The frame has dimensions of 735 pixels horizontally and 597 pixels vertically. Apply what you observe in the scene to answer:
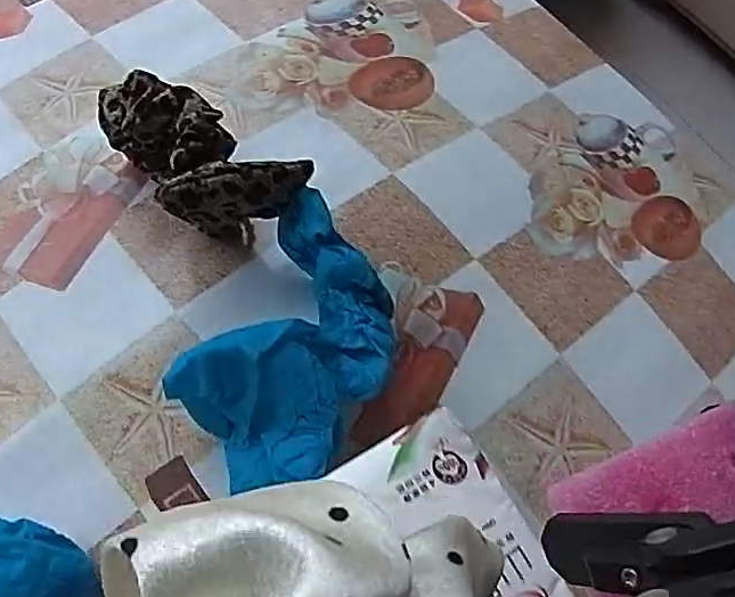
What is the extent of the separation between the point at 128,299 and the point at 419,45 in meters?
0.238

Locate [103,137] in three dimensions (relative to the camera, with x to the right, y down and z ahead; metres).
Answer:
(-0.137, -0.092, 0.351)

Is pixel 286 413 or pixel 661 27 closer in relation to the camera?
pixel 286 413

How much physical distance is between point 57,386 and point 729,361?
0.343 meters

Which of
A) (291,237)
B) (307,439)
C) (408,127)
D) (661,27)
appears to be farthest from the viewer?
(661,27)

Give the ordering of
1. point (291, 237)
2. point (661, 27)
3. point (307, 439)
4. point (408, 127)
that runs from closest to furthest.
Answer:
point (307, 439)
point (291, 237)
point (408, 127)
point (661, 27)

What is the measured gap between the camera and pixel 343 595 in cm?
7.1

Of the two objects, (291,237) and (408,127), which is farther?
(408,127)

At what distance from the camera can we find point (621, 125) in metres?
0.419

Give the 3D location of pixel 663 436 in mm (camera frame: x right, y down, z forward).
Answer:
(81, 34, 176)

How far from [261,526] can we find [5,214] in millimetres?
307

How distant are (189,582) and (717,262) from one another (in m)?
0.390

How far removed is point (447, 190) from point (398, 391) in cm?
11.7

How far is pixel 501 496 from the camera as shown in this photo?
0.756 feet

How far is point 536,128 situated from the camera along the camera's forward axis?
402mm

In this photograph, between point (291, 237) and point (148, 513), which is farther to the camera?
point (291, 237)

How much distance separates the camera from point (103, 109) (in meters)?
0.312

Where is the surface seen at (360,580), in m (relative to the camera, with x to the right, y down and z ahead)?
(-0.001, 0.031, 0.073)

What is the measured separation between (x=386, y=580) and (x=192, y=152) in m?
0.249

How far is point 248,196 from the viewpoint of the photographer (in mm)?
277

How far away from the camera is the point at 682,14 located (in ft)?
4.587

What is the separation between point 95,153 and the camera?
13.60 inches

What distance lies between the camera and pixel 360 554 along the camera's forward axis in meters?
0.078
